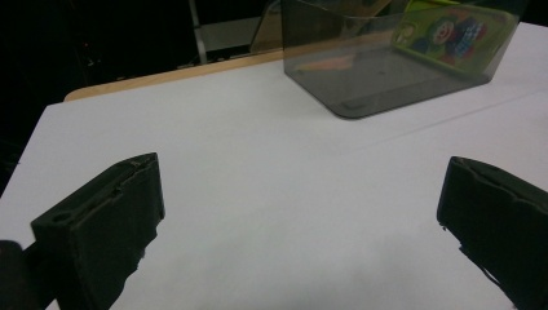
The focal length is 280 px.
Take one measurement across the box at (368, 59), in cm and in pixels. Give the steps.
Real size ≈ 25.4 cm
Edges: (284, 59), (500, 59)
Apparent size = 500 - 284 = 216 px
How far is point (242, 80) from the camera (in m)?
0.39
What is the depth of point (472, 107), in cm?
30.0
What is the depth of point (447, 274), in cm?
16.0
